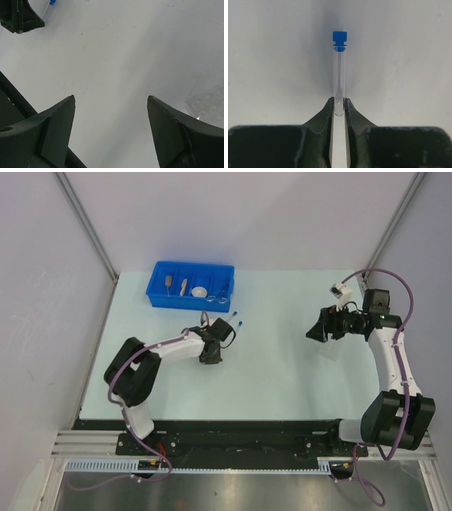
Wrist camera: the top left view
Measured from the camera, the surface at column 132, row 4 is 34.4 centimeters away.
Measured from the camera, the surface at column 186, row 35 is 29.8 centimeters away.
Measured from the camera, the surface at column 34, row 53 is 46.0 centimeters away.
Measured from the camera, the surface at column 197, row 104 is 28.6 centimeters away.
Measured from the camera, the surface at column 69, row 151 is 39.7 centimeters away.
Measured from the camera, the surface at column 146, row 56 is 32.7 centimeters away.
